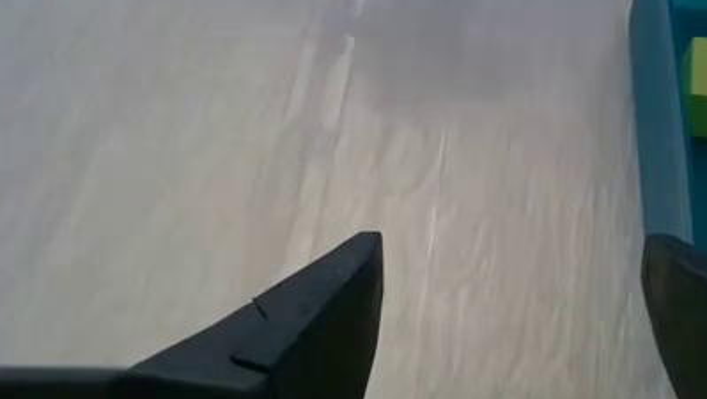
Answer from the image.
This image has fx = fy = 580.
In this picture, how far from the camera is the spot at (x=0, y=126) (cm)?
29.5 cm
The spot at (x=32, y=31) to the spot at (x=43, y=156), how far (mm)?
80 mm
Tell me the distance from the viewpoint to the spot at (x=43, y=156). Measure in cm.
28.4 cm
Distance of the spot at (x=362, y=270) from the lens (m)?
0.091 m
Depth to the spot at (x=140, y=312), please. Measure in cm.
24.5 cm
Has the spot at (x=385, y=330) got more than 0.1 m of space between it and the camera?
yes
